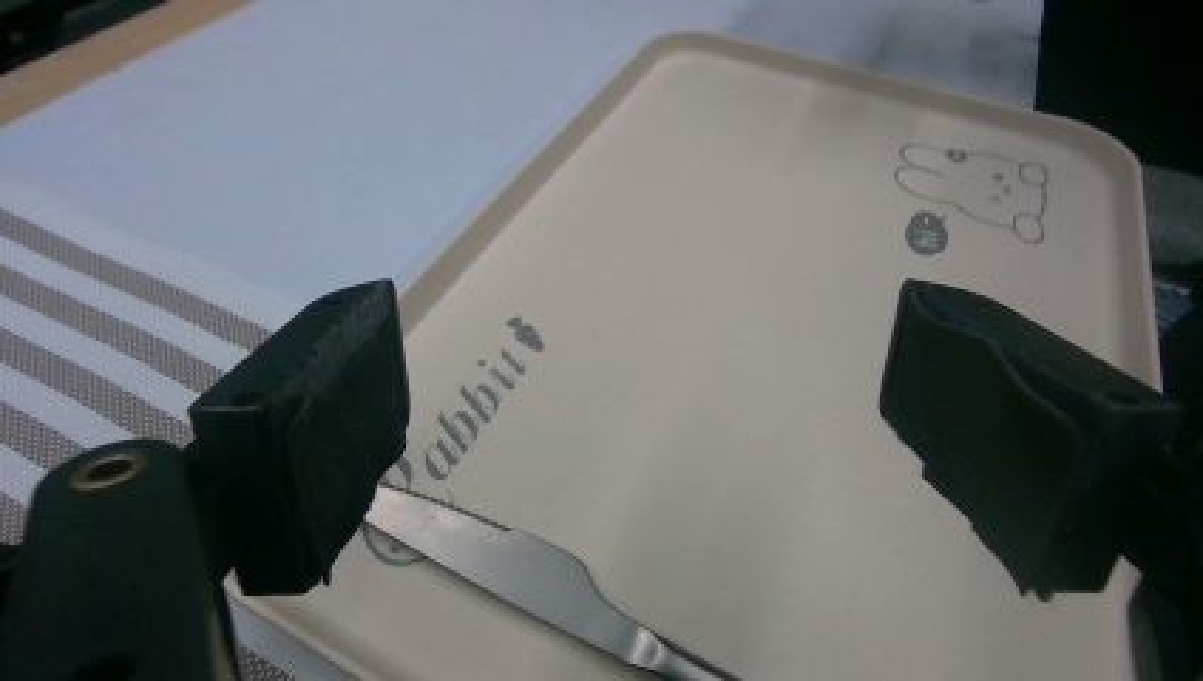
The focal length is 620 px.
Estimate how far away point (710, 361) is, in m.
0.240
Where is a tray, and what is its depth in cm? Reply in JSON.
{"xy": [739, 285], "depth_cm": 26.6}
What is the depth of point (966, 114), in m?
0.349
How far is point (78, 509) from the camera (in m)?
0.062
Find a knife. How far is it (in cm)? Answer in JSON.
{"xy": [526, 566], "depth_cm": 18.7}
